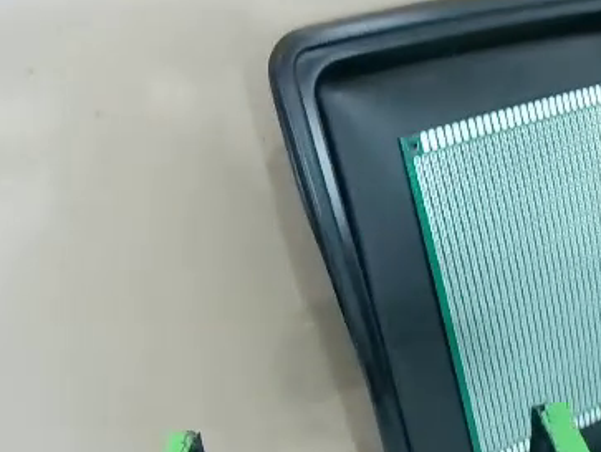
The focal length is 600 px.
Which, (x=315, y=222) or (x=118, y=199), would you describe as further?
(x=118, y=199)

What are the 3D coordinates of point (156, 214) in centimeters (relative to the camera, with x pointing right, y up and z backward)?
(-4.0, 0.3, -16.2)

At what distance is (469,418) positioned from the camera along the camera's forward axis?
18.5 centimetres

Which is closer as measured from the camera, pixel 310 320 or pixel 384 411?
pixel 384 411

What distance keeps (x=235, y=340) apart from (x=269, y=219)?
3.7 cm

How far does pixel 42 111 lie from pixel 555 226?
157 millimetres

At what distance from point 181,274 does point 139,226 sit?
18 millimetres

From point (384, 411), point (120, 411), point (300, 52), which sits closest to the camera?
point (300, 52)

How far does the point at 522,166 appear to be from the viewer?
17.2cm

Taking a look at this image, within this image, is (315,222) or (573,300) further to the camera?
(573,300)

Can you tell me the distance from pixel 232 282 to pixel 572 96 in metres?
0.12

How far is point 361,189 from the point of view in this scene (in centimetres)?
16.6

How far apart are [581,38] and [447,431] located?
0.441 feet

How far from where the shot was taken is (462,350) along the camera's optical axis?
0.590 feet

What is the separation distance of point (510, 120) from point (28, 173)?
13.9cm

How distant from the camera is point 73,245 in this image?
161mm

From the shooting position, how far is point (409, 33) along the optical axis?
132mm

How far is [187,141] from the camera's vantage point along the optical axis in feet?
0.52

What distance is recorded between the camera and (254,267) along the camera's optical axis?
0.17m

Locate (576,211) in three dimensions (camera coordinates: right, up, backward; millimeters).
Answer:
(88, 5, -177)

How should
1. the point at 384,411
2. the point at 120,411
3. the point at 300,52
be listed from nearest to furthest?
the point at 300,52 < the point at 384,411 < the point at 120,411

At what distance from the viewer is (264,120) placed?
161mm

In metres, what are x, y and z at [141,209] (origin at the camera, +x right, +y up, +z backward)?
(-0.044, 0.005, -0.161)
